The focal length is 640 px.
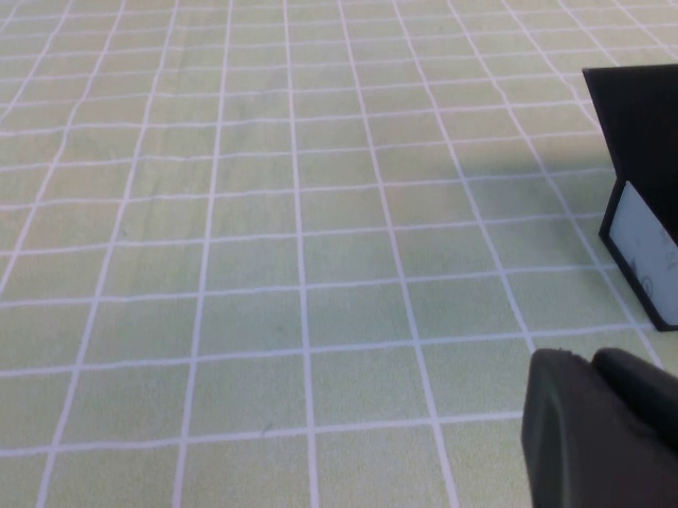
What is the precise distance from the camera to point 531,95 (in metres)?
0.46

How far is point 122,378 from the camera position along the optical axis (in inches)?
10.93

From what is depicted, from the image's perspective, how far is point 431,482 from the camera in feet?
0.78

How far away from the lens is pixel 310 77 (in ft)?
1.60

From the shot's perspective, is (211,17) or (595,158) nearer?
(595,158)

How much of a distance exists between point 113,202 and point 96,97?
13.3 centimetres

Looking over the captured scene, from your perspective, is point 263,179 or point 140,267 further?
point 263,179

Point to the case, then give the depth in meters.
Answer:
(641, 159), 0.298 meters

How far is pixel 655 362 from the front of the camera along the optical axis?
0.28 meters

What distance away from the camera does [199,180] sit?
15.28 inches

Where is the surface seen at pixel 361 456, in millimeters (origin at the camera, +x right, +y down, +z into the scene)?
(10, 75, 247)

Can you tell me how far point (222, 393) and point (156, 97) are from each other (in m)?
0.28

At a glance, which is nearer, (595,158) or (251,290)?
(251,290)

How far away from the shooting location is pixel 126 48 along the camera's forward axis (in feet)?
1.74

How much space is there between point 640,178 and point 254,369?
0.20m

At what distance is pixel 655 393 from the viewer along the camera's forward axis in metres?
0.09

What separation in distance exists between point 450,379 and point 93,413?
149 mm

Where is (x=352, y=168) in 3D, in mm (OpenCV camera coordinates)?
(11, -58, 395)
